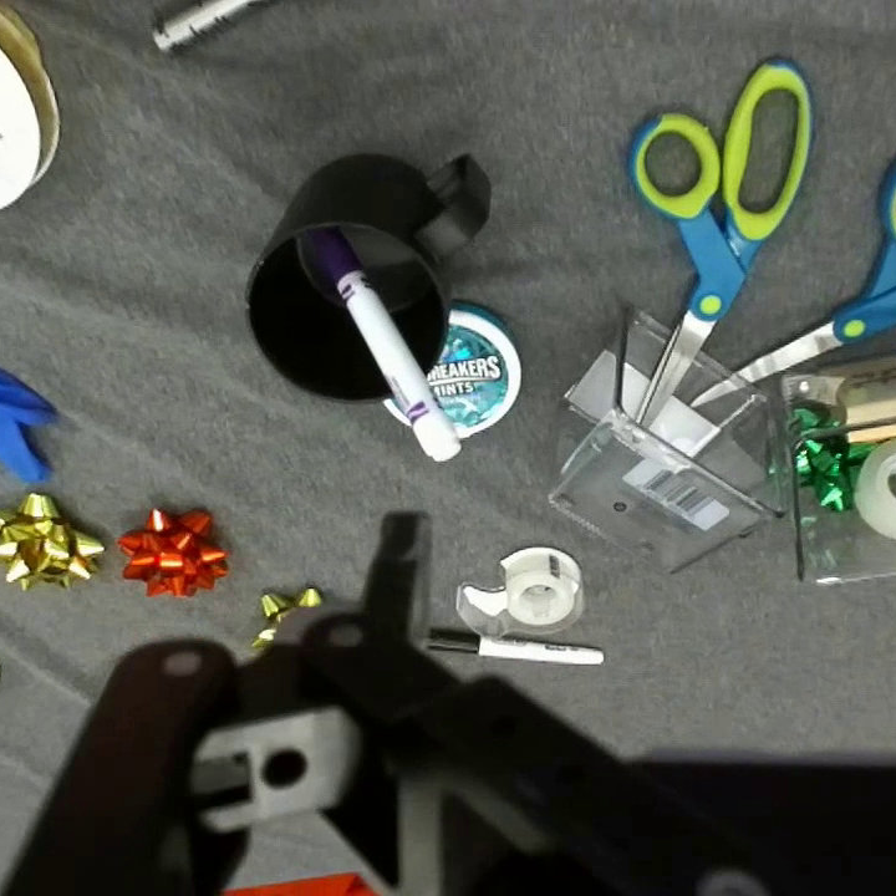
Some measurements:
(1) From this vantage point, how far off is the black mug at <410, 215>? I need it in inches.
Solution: 15.7 inches
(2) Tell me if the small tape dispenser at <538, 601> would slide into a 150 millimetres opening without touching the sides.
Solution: yes
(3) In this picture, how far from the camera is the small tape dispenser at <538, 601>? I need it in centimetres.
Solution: 58.9 centimetres
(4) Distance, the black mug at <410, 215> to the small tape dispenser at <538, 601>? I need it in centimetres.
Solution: 28.2 centimetres
